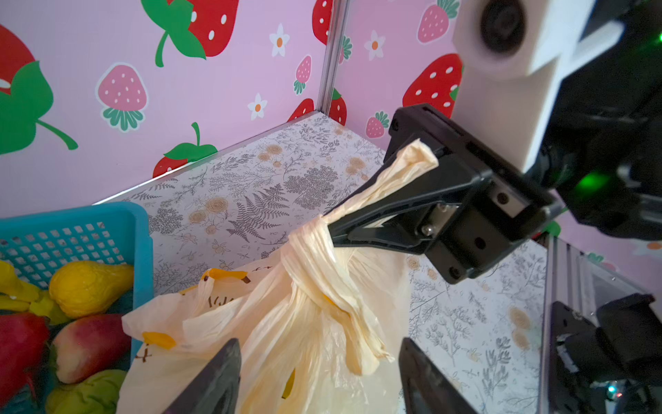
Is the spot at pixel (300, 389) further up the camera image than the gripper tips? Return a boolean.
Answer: false
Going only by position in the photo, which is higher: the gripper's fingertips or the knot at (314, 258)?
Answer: the knot at (314, 258)
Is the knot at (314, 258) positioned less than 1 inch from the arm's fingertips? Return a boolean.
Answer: false
